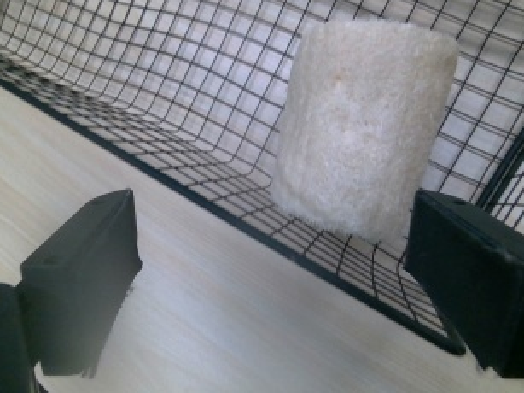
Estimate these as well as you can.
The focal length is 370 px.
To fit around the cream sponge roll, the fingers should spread 5.8 centimeters.
